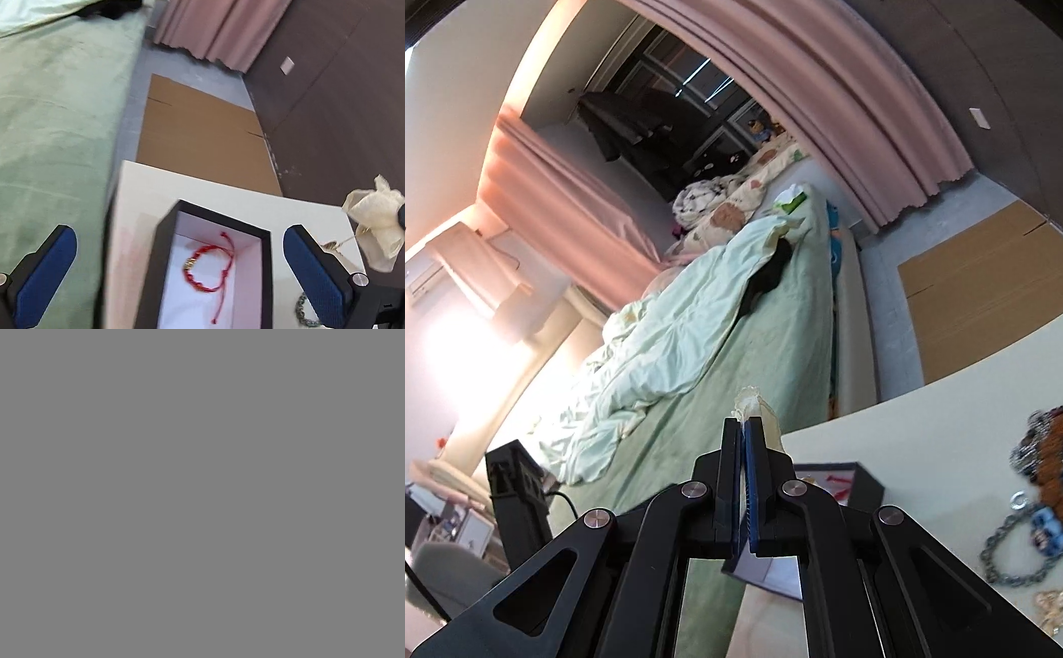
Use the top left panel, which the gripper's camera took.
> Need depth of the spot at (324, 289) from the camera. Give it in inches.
2.8 in from the camera.
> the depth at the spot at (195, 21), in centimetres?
Estimated at 135.9 cm.
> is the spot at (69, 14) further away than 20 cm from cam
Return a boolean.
True
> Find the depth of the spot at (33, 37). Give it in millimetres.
Its depth is about 337 mm.
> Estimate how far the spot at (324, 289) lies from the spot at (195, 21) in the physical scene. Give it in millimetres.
About 1595 mm apart.
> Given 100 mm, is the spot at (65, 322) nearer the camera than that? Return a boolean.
False
